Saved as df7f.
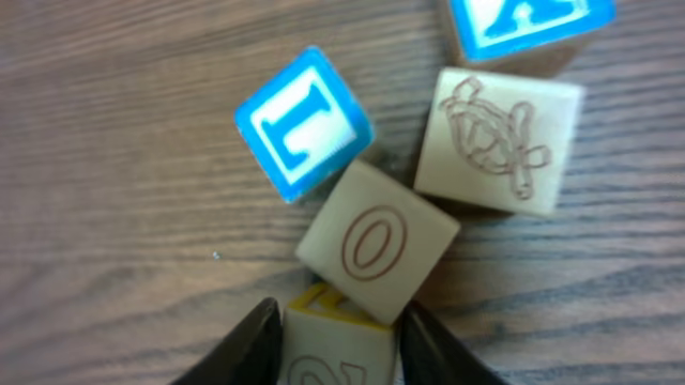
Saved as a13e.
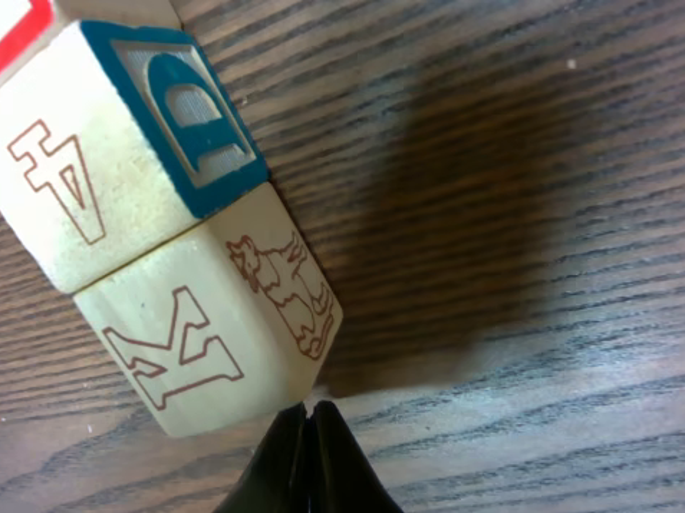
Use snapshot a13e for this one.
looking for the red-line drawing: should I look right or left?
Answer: left
